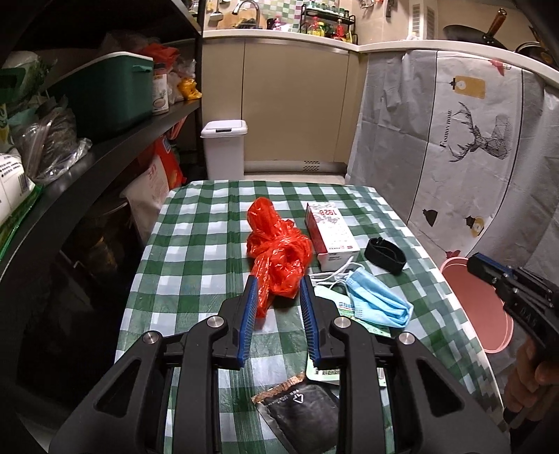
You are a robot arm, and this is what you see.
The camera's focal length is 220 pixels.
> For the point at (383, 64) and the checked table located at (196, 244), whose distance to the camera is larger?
That would be the point at (383, 64).
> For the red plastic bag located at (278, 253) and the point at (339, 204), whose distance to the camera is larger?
That would be the point at (339, 204).
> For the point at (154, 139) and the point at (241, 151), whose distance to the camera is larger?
That would be the point at (241, 151).
